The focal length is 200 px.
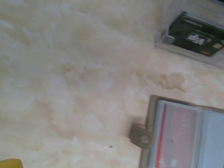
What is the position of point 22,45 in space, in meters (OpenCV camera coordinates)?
(-0.103, -0.044, 0.237)

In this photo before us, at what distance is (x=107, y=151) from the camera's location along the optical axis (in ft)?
0.796

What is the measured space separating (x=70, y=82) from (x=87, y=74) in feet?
0.074

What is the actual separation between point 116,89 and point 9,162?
0.599 feet

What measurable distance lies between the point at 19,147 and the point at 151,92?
0.175 metres

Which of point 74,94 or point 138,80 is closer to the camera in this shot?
point 74,94

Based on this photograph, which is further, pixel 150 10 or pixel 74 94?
pixel 150 10

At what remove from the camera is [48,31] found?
0.247m

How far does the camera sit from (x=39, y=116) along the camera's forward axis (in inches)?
9.02

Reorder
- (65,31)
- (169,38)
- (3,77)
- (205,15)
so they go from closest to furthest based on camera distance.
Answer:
(3,77), (65,31), (169,38), (205,15)

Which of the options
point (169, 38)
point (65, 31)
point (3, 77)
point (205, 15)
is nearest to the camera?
point (3, 77)

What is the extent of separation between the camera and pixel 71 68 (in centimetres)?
24.8

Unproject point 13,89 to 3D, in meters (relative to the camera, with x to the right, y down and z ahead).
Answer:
(-0.110, 0.007, 0.227)

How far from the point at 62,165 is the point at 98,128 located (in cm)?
5.9

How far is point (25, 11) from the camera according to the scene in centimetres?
24.4

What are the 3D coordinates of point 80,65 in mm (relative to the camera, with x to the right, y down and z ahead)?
(-39, -22, 251)

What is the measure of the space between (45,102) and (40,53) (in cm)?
5.9

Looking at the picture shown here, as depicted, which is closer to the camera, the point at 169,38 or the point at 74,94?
the point at 74,94

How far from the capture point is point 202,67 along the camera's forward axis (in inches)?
11.77

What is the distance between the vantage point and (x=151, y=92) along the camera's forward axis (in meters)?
0.271

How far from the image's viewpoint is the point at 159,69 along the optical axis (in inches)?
10.99

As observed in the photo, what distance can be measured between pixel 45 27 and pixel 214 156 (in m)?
0.285

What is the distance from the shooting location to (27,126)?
0.224 m
